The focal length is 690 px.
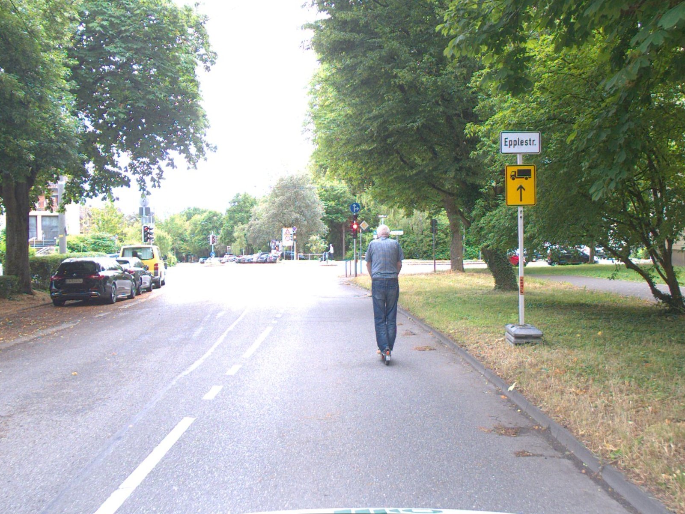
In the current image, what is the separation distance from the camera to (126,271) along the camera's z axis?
78.9ft

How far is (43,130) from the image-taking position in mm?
13111

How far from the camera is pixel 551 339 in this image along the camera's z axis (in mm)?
10485

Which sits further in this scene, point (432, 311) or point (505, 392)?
point (432, 311)

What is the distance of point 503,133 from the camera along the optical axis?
10287mm

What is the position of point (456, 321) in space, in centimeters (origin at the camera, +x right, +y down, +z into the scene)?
(228, 122, 1380)

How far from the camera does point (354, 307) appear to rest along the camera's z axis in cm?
1986

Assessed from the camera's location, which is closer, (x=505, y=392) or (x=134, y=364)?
(x=505, y=392)

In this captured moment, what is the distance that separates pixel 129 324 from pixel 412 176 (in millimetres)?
9528

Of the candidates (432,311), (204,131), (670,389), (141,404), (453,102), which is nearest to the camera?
(670,389)

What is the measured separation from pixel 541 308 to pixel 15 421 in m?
11.8

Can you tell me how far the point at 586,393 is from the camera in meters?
6.60

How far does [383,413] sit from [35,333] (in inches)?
367

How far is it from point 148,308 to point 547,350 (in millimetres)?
13929

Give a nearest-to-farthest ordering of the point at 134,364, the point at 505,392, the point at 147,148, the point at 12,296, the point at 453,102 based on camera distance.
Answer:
the point at 505,392 < the point at 134,364 < the point at 453,102 < the point at 147,148 < the point at 12,296

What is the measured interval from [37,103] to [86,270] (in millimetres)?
9315

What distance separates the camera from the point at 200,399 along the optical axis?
7.28m

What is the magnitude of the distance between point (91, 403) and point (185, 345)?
449 cm

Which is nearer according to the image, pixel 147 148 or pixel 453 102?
pixel 453 102

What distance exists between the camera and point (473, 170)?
2007cm

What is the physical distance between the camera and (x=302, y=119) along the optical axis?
3223 centimetres

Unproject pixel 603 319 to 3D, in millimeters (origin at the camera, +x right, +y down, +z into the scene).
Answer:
(4976, 1130, 13097)

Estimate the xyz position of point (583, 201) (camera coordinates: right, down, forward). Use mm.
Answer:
(4466, -973, 12738)
